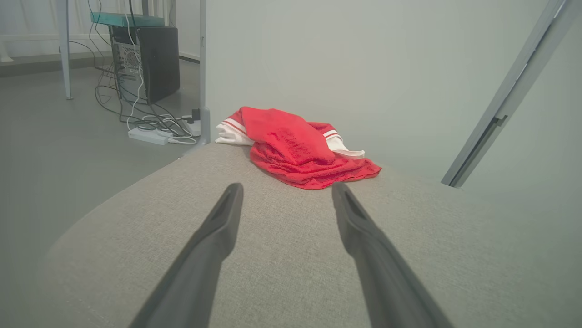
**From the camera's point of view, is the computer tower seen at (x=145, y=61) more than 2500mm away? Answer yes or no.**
No

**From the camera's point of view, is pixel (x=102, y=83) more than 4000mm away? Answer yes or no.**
No

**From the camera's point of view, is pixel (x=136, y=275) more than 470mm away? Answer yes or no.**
No

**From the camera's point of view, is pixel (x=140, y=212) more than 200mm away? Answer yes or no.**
Yes

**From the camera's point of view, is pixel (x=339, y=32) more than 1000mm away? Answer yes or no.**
No

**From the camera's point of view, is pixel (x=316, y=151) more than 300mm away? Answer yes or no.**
Yes

